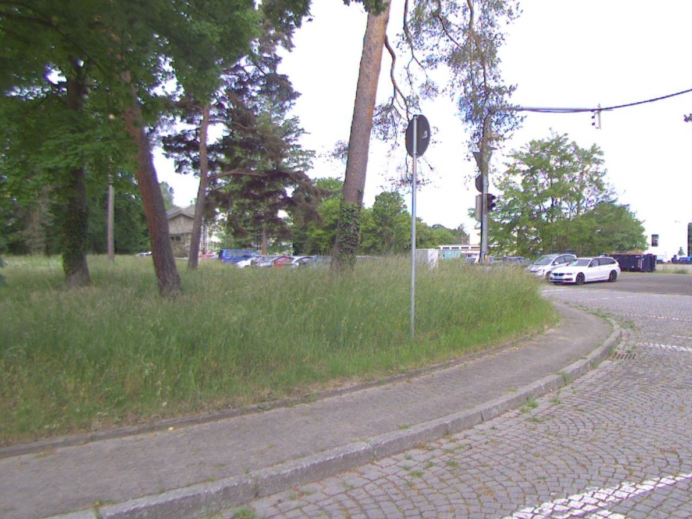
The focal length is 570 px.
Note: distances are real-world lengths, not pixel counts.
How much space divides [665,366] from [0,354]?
7972mm

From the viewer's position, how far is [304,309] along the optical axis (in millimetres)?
8139

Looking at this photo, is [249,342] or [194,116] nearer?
[249,342]

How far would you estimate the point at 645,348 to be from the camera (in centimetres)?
914

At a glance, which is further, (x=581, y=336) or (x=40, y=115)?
(x=40, y=115)

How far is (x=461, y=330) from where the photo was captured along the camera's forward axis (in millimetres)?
8804

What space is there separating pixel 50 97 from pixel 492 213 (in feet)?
101

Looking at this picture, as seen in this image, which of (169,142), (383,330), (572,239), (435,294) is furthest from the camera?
(572,239)

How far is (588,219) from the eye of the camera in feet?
127

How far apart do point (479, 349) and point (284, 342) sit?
2935 mm

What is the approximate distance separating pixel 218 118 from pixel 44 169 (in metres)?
15.0

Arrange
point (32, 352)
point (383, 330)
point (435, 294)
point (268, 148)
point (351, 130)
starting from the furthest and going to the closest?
point (268, 148) → point (351, 130) → point (435, 294) → point (383, 330) → point (32, 352)

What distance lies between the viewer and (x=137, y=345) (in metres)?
6.10

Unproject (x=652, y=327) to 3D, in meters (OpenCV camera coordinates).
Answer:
(6.62, 1.42, 11.82)

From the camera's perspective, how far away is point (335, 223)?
1459 cm

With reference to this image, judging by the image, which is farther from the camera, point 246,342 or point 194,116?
point 194,116

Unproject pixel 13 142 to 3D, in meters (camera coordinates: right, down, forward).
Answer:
(-9.35, -3.17, 17.16)

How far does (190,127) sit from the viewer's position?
30268 mm

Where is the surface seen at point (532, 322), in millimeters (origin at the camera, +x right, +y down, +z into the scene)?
(3590, 1174, 10752)

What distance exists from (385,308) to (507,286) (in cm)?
371

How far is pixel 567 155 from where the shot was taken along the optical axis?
40873 millimetres

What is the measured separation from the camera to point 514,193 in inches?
1563

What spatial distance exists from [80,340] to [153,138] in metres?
24.9
